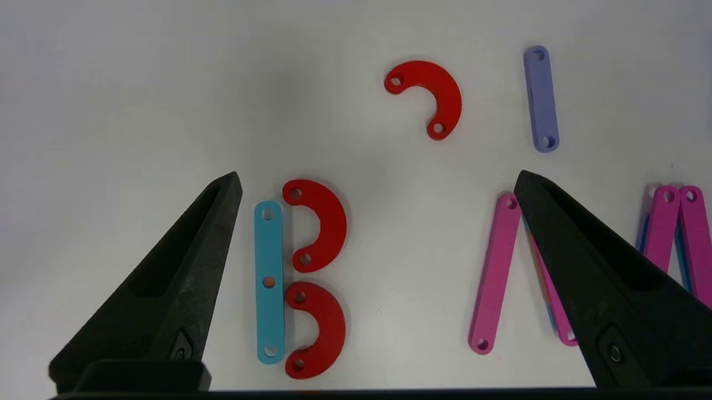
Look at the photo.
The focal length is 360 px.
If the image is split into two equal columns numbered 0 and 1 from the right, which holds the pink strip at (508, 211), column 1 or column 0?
Column 0

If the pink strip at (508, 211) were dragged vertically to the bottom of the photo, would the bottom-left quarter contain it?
No

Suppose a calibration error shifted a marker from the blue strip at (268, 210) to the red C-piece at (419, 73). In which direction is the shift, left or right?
Right

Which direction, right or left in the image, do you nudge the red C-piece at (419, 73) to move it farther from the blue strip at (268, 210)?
Right

